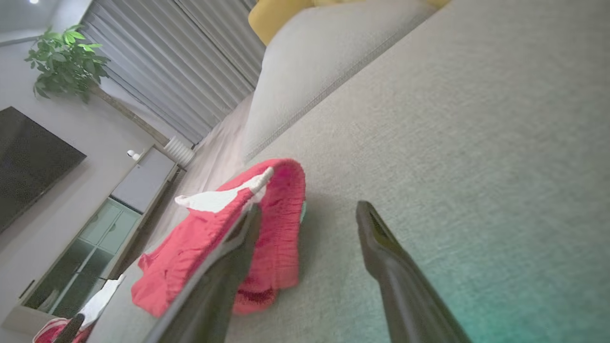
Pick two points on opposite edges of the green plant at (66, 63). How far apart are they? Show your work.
Actual span ≈ 72.2 cm
Edges: (63, 92), (71, 26)
Span in the image = √((71 - 63)² + (92 - 26)²) = 66 px
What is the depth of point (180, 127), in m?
3.716
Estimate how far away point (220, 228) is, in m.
0.147
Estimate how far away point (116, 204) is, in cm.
204.8
